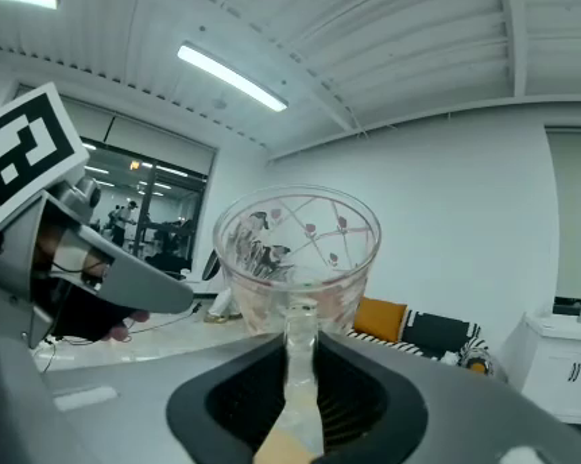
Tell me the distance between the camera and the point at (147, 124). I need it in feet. Estimated at 8.5 ft.
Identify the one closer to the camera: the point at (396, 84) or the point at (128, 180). The closer one is the point at (396, 84).
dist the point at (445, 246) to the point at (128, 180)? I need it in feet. Around 13.4 ft.
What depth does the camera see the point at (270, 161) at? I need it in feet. Roughly 12.5 ft from the viewpoint.
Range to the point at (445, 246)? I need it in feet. I'd estimate 5.1 ft.
